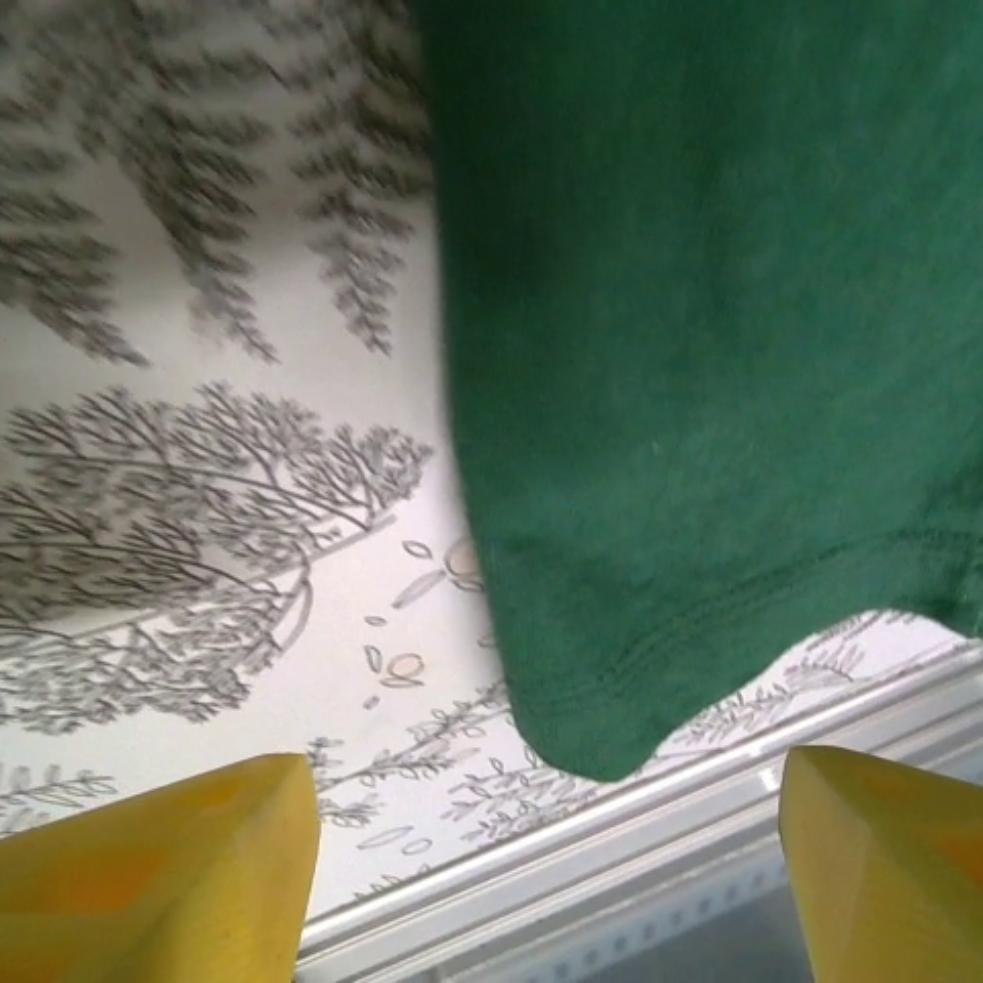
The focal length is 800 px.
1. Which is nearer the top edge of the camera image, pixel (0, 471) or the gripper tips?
pixel (0, 471)
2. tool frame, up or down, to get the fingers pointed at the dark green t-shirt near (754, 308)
up
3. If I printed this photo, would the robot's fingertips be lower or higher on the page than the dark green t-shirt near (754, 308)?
lower
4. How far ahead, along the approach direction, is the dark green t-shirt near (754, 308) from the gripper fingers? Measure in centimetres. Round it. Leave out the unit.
3
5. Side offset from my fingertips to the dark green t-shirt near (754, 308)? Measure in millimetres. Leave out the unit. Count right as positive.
26
